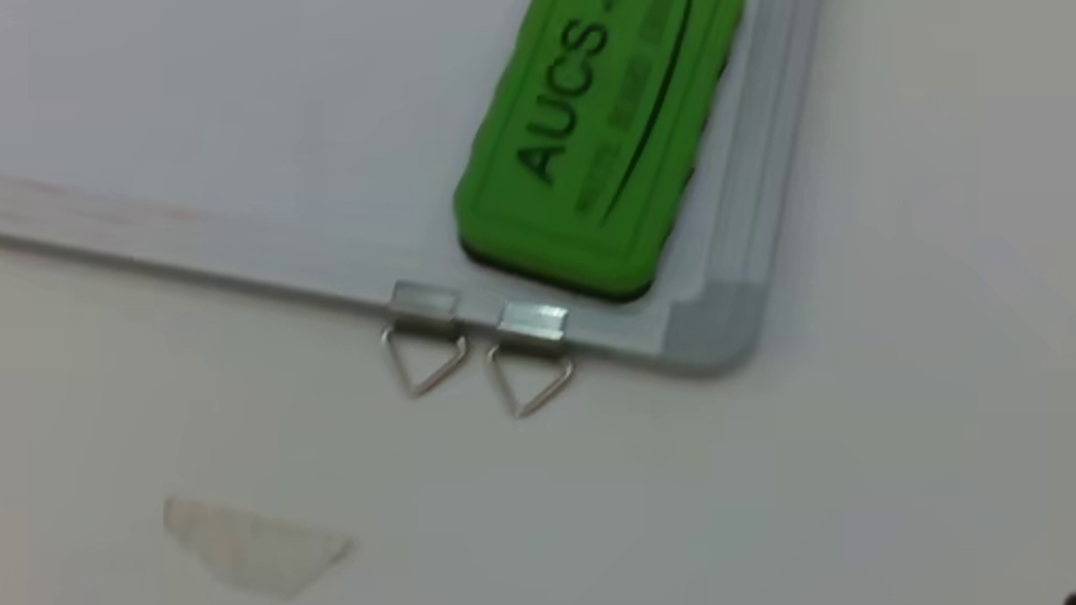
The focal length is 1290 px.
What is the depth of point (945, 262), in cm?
37.5
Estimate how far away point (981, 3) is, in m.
0.400
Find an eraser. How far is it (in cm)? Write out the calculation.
Location: (608, 102)
Endpoints: (507, 64), (704, 131)
Apparent size = sqrt((704 - 507)^2 + (131 - 64)^2) = 208 px
Physical size ≈ 5.9 cm
Distance = focal length * physical size / apparent size = 1290 * 5.9 / 208 = 36.6 cm
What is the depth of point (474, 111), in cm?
38.9
